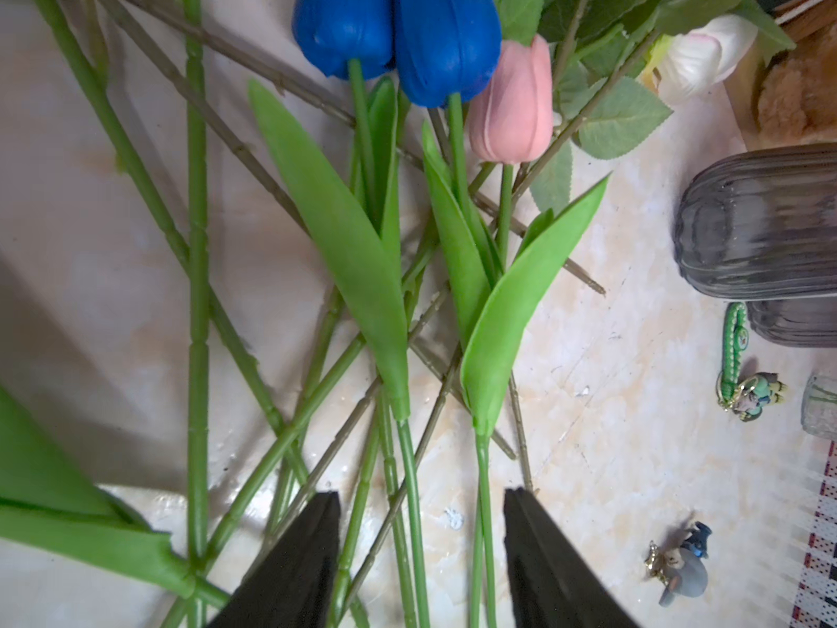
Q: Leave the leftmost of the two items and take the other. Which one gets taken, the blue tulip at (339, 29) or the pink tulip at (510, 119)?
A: The pink tulip
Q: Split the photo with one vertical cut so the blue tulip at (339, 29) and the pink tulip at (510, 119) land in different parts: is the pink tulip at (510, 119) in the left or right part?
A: Right
